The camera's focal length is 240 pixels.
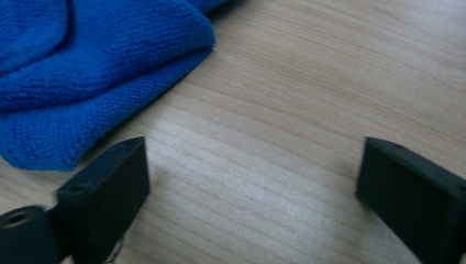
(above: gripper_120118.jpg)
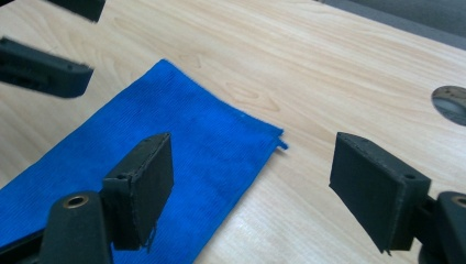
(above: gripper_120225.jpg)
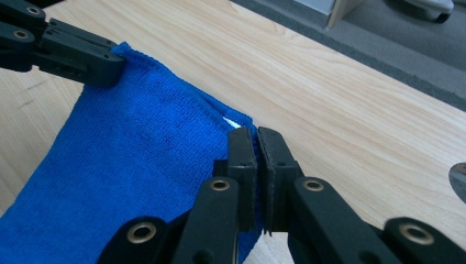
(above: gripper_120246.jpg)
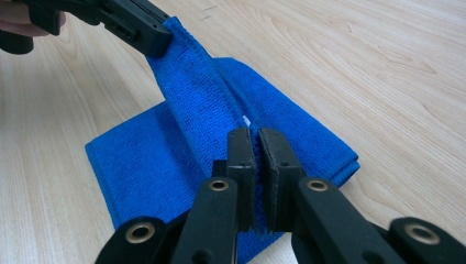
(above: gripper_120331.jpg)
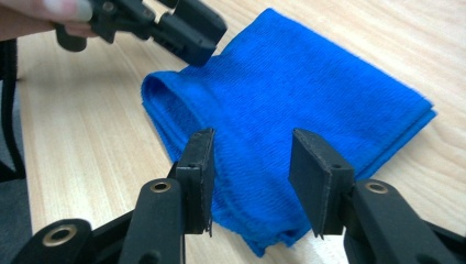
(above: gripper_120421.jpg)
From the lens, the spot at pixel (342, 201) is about 7cm away.
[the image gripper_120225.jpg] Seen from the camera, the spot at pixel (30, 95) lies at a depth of 25cm.
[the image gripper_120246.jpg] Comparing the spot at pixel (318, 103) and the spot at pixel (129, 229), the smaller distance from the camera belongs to the spot at pixel (129, 229).
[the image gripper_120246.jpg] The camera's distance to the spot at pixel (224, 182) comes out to 7cm.
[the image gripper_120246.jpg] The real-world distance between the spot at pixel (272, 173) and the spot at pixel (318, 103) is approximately 20cm.
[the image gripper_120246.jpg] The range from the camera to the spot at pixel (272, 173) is 7cm.
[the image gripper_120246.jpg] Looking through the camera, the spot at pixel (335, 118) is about 24cm away.
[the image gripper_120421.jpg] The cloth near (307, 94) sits 16cm from the camera.
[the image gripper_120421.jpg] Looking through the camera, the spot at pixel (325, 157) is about 8cm away.
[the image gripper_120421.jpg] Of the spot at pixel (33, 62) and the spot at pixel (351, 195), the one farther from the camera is the spot at pixel (33, 62).
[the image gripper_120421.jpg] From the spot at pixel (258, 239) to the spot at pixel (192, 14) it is 16cm.
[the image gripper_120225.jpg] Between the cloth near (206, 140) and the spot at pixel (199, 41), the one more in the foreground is the cloth near (206, 140).
